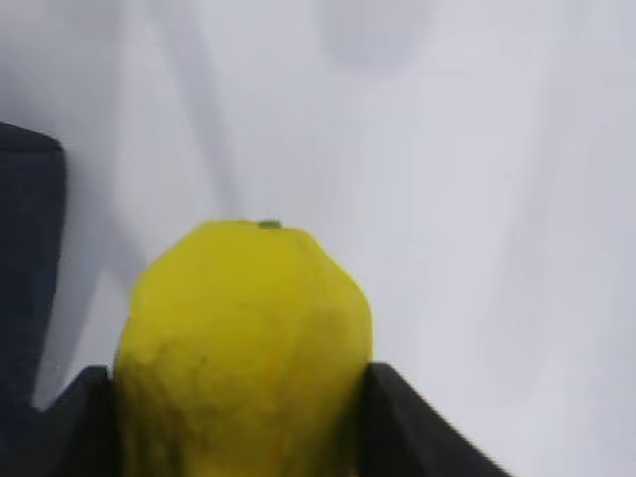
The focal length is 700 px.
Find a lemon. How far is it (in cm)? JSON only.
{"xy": [242, 360], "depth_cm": 10.2}
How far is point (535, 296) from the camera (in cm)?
26.5
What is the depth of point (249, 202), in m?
0.287
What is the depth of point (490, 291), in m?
0.268
